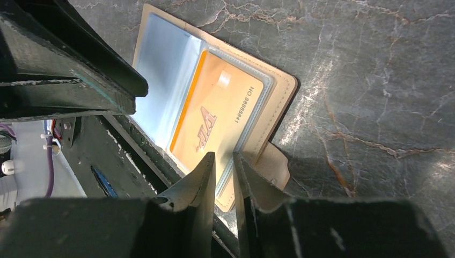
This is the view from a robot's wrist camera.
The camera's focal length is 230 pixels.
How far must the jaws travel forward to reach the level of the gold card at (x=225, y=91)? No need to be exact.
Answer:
Around 0.03 meters to go.
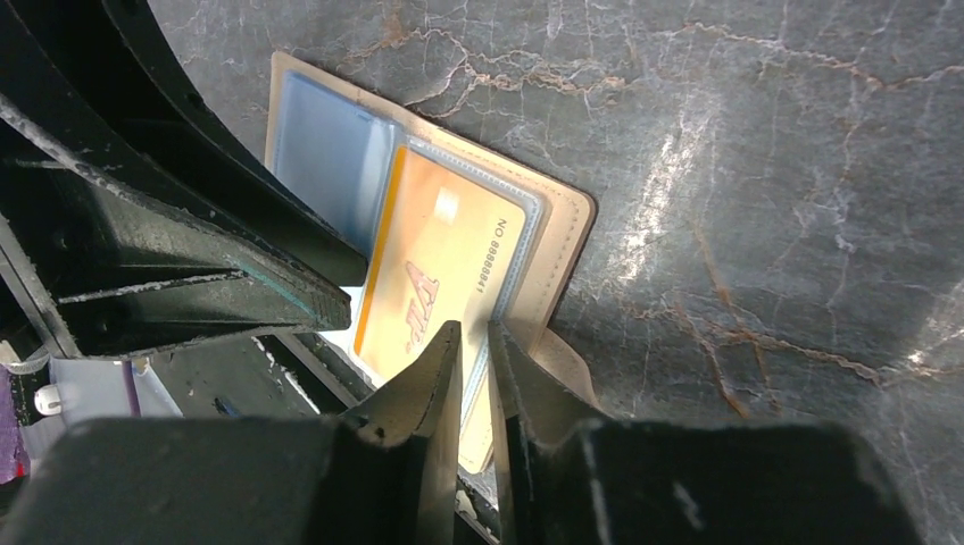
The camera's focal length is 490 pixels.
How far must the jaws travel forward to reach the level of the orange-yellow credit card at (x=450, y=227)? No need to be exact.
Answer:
Around 0.03 meters to go.
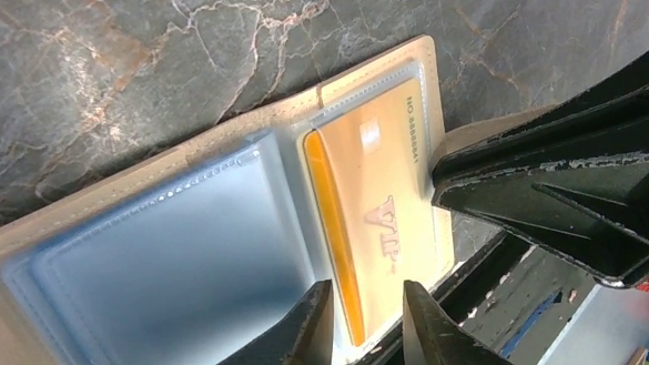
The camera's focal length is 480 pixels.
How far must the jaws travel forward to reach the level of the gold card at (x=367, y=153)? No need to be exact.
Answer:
Around 0.04 meters to go.
